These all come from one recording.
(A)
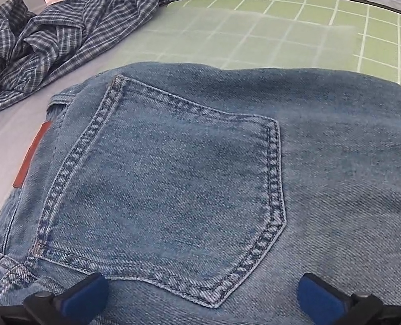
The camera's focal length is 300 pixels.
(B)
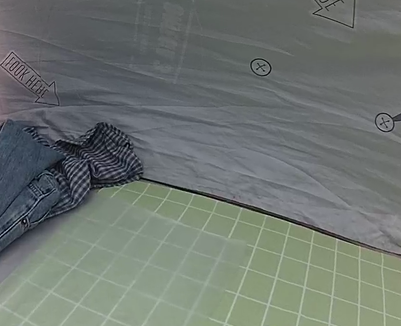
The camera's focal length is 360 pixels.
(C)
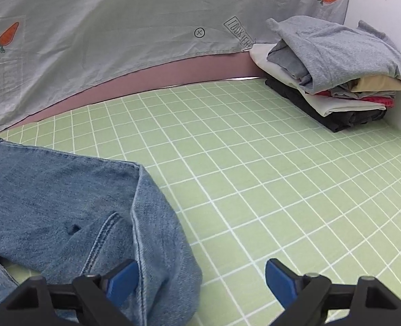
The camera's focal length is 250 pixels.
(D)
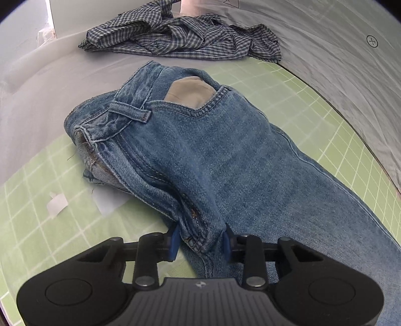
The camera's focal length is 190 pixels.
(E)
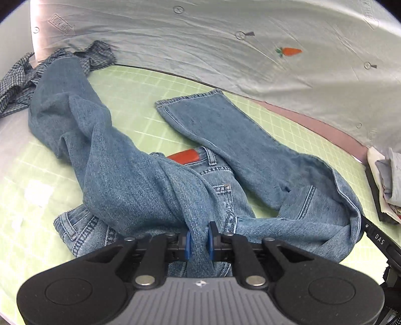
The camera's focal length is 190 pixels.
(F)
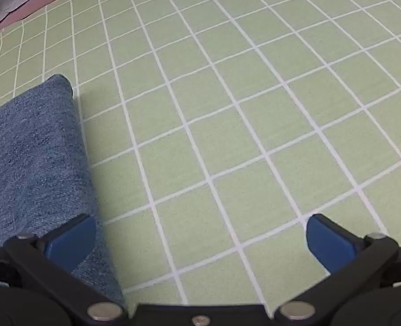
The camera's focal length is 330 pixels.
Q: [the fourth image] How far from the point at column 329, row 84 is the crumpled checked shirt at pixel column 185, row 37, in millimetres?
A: 342 millimetres
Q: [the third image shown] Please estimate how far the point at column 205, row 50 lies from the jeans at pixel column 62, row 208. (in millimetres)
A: 503 millimetres
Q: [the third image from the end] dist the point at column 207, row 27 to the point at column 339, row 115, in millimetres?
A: 381 millimetres
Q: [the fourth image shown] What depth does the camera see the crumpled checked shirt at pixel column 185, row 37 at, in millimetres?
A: 303 millimetres
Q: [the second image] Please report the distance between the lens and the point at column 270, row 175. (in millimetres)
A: 549 millimetres
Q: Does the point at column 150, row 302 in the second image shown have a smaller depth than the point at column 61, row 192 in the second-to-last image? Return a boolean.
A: false
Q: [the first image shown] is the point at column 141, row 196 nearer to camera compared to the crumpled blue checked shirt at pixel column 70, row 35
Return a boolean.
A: true
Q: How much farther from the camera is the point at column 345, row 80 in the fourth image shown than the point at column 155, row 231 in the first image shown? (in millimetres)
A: 123 millimetres
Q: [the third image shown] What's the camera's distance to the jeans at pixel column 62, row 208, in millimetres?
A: 283 millimetres
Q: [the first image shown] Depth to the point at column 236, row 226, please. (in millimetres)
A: 158 millimetres
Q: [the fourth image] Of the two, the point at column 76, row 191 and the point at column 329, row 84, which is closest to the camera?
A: the point at column 76, row 191
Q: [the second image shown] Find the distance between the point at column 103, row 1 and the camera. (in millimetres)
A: 505 millimetres
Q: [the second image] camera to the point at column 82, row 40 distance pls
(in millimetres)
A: 560 millimetres
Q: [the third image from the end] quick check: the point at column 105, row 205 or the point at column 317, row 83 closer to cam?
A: the point at column 105, row 205
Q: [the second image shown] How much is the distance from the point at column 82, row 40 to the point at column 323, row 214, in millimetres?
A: 473 millimetres
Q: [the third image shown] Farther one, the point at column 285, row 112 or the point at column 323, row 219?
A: the point at column 285, row 112
